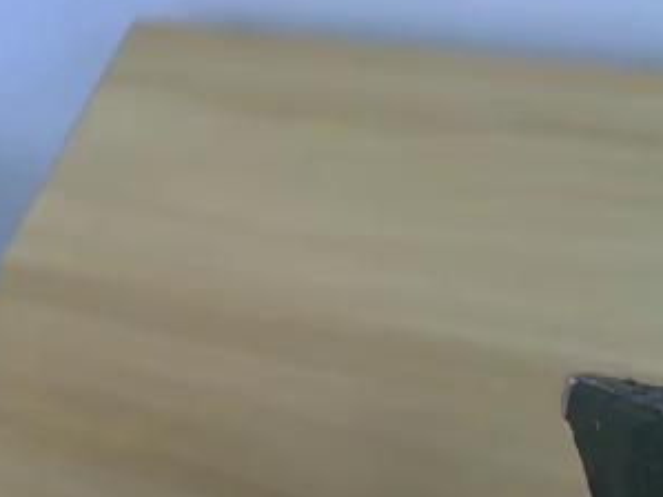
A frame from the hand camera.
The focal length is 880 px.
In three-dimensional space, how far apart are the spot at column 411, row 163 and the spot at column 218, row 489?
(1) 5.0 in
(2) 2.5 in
1
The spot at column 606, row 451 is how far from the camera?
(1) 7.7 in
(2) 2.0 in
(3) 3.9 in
3
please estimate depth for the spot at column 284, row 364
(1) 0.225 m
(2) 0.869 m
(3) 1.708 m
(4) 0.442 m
1
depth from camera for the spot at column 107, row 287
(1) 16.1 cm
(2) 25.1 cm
2
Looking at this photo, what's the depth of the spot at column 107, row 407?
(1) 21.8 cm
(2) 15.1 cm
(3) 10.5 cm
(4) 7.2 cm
1
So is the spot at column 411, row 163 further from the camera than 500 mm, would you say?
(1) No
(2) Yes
1
